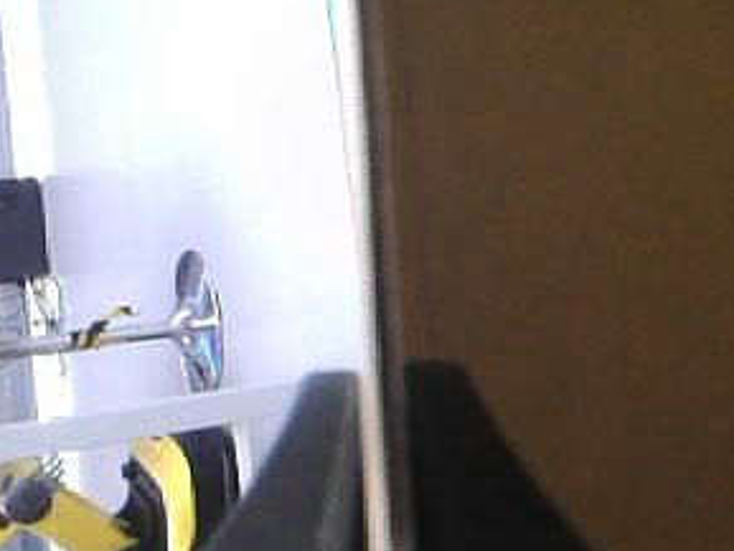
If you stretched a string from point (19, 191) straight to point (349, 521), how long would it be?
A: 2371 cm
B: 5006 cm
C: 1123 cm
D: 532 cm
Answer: D: 532 cm
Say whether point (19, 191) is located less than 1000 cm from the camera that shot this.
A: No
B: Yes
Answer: B: Yes
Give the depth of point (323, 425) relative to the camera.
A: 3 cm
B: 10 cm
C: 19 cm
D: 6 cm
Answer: B: 10 cm
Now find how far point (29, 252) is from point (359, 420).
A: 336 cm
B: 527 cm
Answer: B: 527 cm
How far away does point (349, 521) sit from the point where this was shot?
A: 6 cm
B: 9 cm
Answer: B: 9 cm
